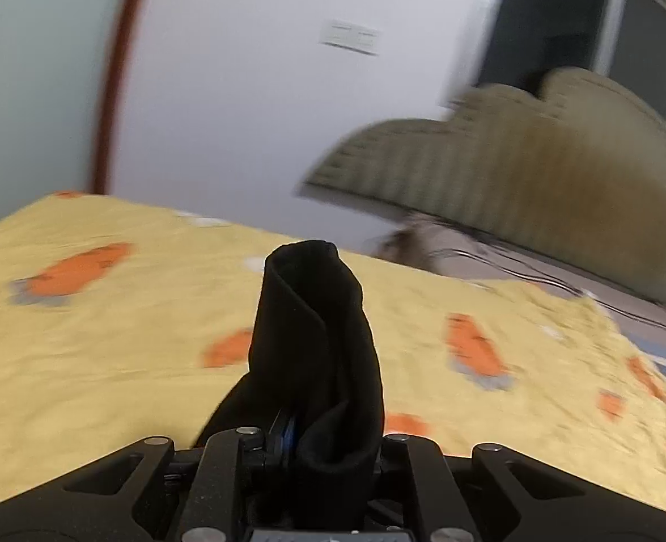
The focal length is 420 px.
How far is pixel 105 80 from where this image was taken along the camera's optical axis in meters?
1.194

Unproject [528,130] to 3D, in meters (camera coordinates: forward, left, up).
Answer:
(1.290, -0.665, 0.496)

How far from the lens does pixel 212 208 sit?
4.696 feet

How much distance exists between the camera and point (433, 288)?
0.763 meters

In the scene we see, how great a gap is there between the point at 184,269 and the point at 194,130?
0.937 metres

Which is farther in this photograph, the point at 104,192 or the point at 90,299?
the point at 104,192

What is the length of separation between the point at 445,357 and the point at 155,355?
14.31 inches

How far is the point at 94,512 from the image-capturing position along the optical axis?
0.057 metres

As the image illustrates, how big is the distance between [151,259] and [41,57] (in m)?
0.778

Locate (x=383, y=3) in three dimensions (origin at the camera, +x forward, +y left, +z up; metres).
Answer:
(1.189, -0.163, 0.890)

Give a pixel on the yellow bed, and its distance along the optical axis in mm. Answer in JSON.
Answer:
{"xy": [50, 367], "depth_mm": 322}

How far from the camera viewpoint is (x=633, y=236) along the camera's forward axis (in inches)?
56.24

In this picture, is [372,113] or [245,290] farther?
[372,113]

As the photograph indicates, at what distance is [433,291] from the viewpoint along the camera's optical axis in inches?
29.69

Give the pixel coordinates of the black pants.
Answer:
(318, 333)

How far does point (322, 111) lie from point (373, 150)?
0.213 metres

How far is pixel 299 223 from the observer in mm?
1452

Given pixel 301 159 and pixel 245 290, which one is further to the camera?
pixel 301 159

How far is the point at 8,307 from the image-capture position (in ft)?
1.209
